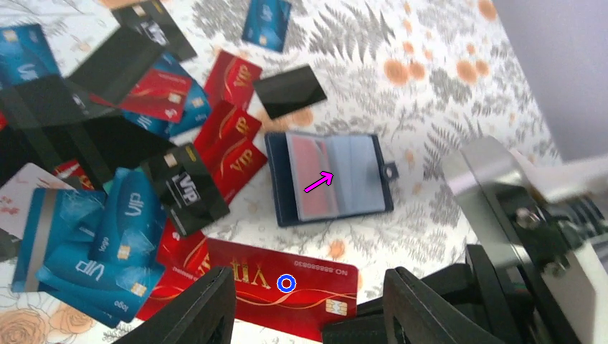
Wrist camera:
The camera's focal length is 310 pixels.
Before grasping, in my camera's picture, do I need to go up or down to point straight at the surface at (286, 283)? Down.
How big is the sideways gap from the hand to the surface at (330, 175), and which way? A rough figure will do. Right: 1 inch.
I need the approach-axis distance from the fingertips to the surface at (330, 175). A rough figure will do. 10 inches.
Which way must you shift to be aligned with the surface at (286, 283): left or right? Left.
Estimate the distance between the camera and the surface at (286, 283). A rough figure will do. 6 inches.
